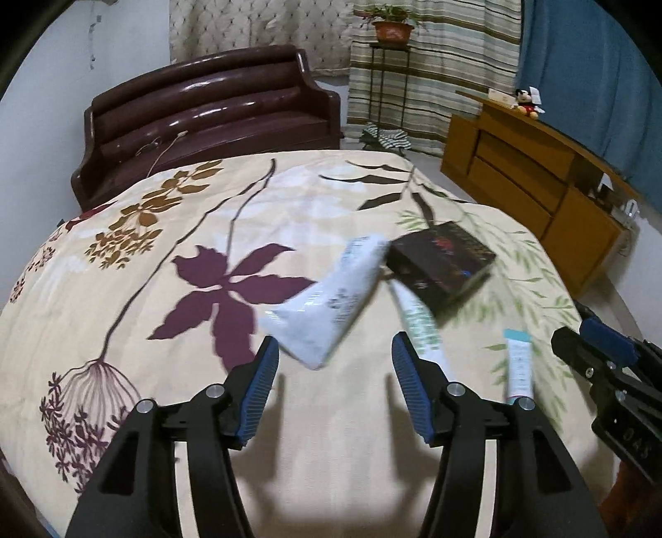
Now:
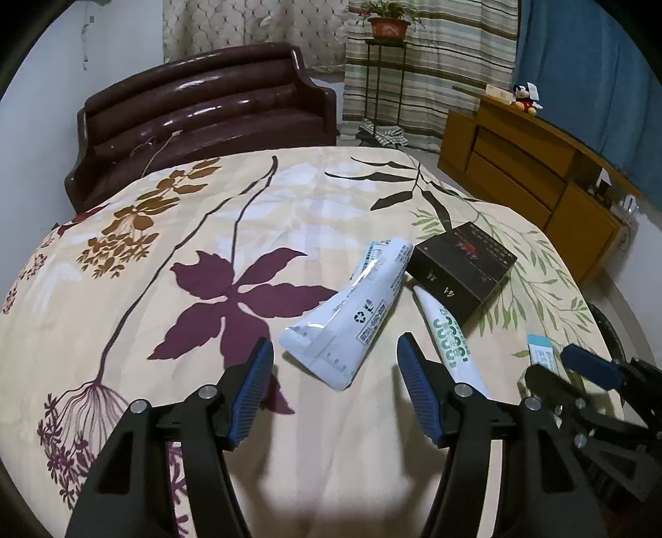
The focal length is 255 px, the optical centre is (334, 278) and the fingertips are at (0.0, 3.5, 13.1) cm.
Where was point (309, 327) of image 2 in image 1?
[289, 311]
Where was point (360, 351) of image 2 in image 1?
[333, 334]
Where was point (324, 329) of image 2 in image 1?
[302, 314]
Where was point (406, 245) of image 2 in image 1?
[382, 241]
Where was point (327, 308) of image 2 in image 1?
[307, 296]
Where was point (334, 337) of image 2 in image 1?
[311, 320]
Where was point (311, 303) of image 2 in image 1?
[294, 291]
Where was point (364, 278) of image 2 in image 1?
[342, 270]
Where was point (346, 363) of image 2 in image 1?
[320, 345]
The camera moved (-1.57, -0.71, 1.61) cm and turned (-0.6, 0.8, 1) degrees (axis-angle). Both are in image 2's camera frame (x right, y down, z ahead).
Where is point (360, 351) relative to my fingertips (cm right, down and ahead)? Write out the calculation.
Match in image 1: (333, 334)
Lens distortion: small
With the camera's turn undone = (333, 334) rotated by (0.6, -0.8, -1) degrees = (330, 331)
Shift in x = 330 − 360 = -30 px
Pixels from centre = 330 − 334 = -4 px
Depth = (focal length × move right − pixels from centre × move ahead) / shift = (255 × (-1.57) − (-4) × 1.61) / (-30) = (-400.35 − (-6.44)) / (-30) = -393.91 / (-30) = 13.1 cm
Right of the camera ≈ 1.4 cm
Down from the camera ≈ 3.9 cm
Offset = (right, down, depth) − fingertips = (1.4, 3.9, 13.1) − (0.0, 3.5, 13.1) = (1.4, 0.4, 0.0) cm
Between the fingers? yes
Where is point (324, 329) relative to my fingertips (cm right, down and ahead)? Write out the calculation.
Match in image 1: (302, 314)
Lens distortion: small
With the camera's turn undone = (302, 314) rotated by (0.6, -0.8, -1) degrees = (299, 312)
Shift in x = 299 − 324 = -25 px
Pixels from centre = 299 − 334 = -35 px
Depth = (focal length × move right − pixels from centre × move ahead) / shift = (255 × (-1.57) − (-35) × 1.61) / (-25) = (-400.35 − (-56.35)) / (-25) = -344 / (-25) = 13.8 cm
Right of the camera = (x − centre x) × depth / focal length = (324 − 334) × 13.8 / 255 = -0.5 cm
Down from the camera = (y − centre y) × depth / focal length = (329 − 278) × 13.8 / 255 = 2.8 cm
Offset = (right, down, depth) − fingertips = (-0.5, 2.8, 13.8) − (0.0, 3.5, 13.1) = (-0.5, -0.7, 0.7) cm
Between the fingers? maybe
